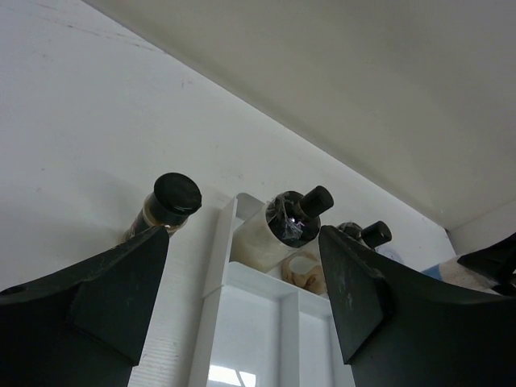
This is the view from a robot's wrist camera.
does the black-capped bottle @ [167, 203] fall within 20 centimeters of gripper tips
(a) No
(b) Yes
(b)
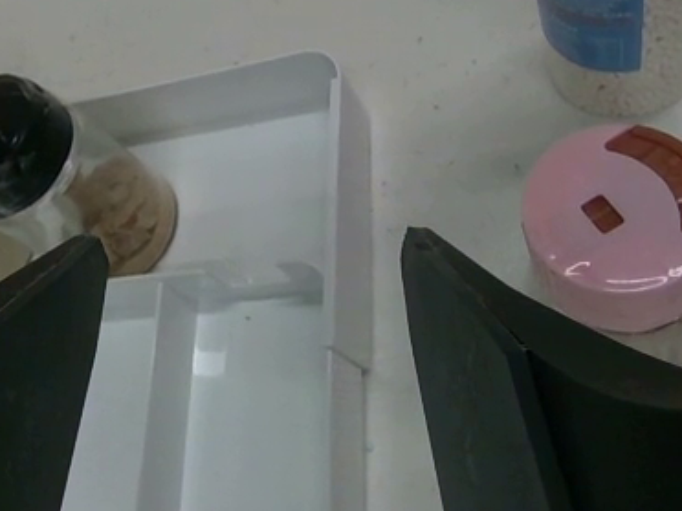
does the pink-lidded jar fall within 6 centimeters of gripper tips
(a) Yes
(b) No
(b)
